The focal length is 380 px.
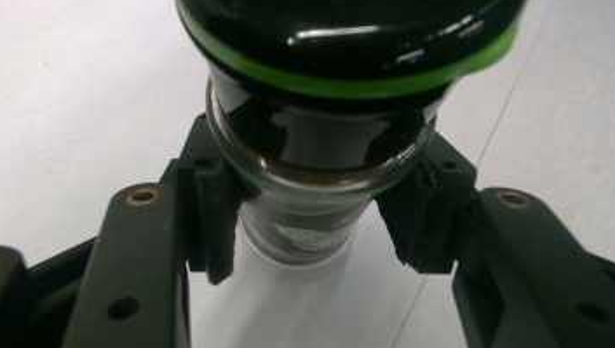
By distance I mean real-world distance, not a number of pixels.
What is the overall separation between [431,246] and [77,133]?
0.14m

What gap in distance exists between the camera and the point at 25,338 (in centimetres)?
5.1

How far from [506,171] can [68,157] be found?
0.576 ft

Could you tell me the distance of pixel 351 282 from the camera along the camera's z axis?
5.27 inches

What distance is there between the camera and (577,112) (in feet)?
0.57

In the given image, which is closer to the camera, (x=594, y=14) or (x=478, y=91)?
(x=478, y=91)

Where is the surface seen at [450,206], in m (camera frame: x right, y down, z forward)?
(0.027, 0.006, 0.072)

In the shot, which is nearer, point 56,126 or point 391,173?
point 391,173

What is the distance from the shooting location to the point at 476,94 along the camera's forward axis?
0.17m

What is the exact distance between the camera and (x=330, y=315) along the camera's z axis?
128 millimetres

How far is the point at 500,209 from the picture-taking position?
0.06 m

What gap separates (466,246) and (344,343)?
0.238 ft

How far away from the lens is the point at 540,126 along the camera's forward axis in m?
0.17

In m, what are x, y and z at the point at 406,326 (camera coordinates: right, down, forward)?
(0.033, 0.051, 0.129)

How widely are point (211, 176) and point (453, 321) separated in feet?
0.34

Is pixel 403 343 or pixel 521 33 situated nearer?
pixel 403 343

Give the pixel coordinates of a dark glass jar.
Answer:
[323, 164]

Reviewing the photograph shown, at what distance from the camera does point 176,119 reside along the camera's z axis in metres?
0.15
